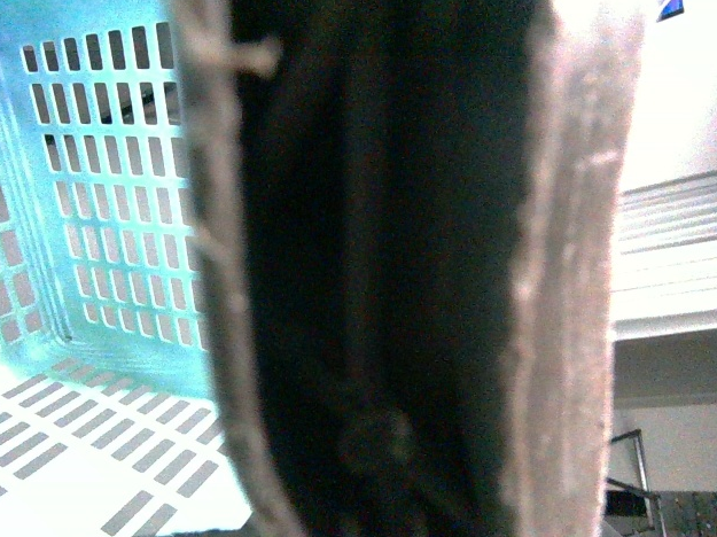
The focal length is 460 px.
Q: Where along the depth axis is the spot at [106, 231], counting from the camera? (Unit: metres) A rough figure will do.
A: It's 0.29 m away.
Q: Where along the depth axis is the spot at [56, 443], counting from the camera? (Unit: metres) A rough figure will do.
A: It's 0.25 m away.
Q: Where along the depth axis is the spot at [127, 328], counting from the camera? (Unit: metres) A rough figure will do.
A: It's 0.31 m away.
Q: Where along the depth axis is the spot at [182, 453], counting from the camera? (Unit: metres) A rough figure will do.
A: It's 0.24 m away.
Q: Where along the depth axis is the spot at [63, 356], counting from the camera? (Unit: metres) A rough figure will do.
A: It's 0.31 m away.
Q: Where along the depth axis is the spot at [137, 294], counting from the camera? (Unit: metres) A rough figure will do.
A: It's 0.30 m away.
